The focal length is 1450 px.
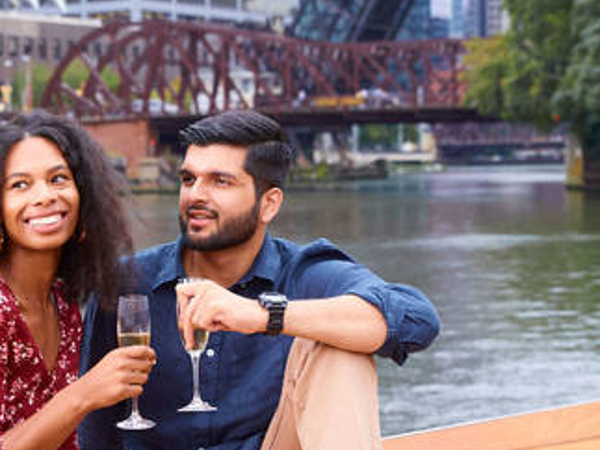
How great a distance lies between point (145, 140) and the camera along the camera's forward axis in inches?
2485

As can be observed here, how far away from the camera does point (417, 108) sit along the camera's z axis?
181 ft

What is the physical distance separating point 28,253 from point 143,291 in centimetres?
28

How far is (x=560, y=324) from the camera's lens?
13832 millimetres

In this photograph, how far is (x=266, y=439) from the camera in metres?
2.95

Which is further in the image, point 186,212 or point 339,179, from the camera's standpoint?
point 339,179

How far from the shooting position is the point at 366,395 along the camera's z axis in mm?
2796

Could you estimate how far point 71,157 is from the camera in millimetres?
2973

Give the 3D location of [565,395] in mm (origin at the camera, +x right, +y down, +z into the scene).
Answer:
(1849, 1187, 10257)

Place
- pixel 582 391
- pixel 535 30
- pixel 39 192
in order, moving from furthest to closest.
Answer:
pixel 535 30
pixel 582 391
pixel 39 192

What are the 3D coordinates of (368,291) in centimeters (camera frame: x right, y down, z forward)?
(13, 13, 286)

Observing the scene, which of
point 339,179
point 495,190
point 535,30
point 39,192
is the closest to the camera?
point 39,192

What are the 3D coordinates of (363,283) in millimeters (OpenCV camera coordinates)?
(126, 118, 2931)

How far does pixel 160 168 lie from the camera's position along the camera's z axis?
59.4 m

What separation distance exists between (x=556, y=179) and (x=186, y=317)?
61.6 meters

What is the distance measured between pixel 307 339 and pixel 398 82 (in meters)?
66.1

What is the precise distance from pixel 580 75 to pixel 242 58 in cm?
3701

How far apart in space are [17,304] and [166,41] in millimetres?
69374

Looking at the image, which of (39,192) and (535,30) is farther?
(535,30)

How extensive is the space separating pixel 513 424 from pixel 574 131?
37021mm

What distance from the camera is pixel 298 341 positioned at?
114 inches

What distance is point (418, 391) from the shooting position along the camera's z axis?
1050cm

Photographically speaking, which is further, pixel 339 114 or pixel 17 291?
pixel 339 114
